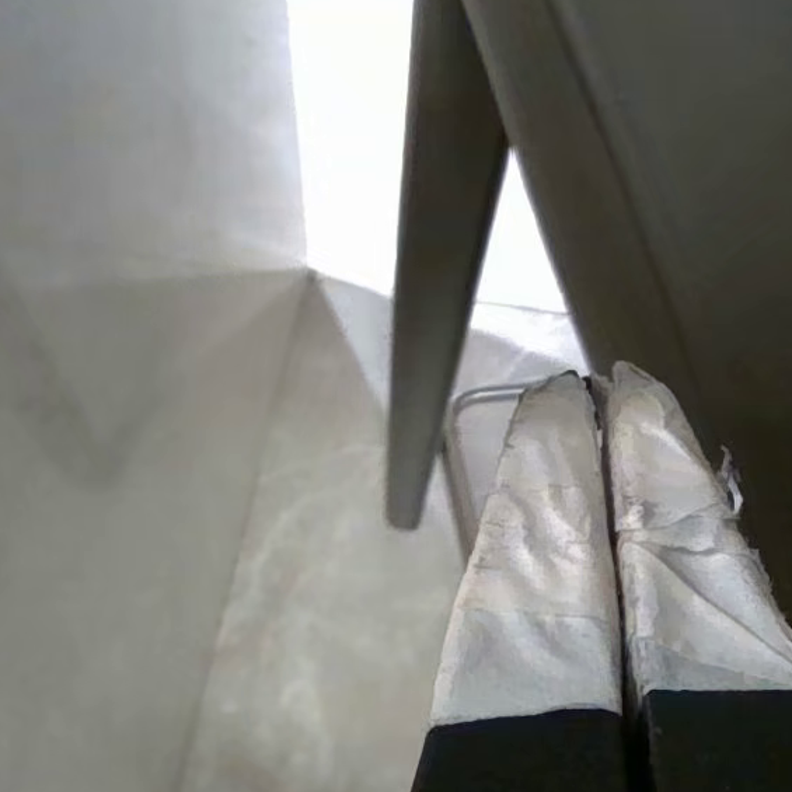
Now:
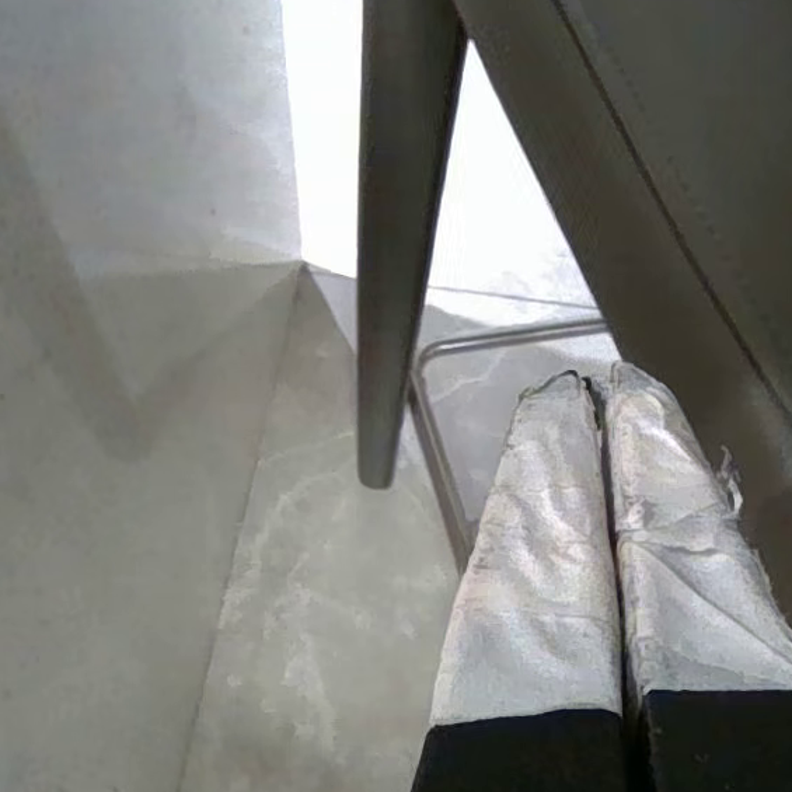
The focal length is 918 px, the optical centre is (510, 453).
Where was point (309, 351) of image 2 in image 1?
[313, 362]
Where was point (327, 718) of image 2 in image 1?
[324, 746]
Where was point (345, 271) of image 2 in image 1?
[353, 278]
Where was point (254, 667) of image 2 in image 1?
[251, 691]
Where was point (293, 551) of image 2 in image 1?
[293, 571]
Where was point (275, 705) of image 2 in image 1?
[271, 731]
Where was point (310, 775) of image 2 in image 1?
out of view
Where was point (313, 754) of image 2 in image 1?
[309, 782]
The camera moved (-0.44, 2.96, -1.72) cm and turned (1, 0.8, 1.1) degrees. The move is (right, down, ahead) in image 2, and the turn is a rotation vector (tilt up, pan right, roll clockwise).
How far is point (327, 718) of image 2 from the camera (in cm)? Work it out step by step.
Same point in image 1: (324, 746)
Lens distortion: small
Corrected for the turn = (324, 746) rotated by (-1, -0.8, -1.1) degrees = (315, 768)
Shift in y = 768 - 718 = 50 px
Pixels from centre = 768 - 453 = 315 px
Depth = (focal length × move down - pixels from centre × move ahead) / shift = (918 × 2.96 - 315 × (-1.72)) / 50 = (2717.28 - (-541.8)) / 50 = 3259.08 / 50 = 65.2 cm
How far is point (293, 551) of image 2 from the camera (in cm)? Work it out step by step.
Same point in image 1: (293, 571)
Lens distortion: small
Corrected for the turn = (293, 571) rotated by (-1, -0.8, -1.1) degrees = (281, 592)
Shift in y = 592 - 551 = 41 px
Pixels from centre = 592 - 453 = 139 px
Depth = (focal length × move down - pixels from centre × move ahead) / shift = (918 × 2.96 - 139 × (-1.72)) / 41 = (2717.28 - (-239.08)) / 41 = 2956.36 / 41 = 72.1 cm
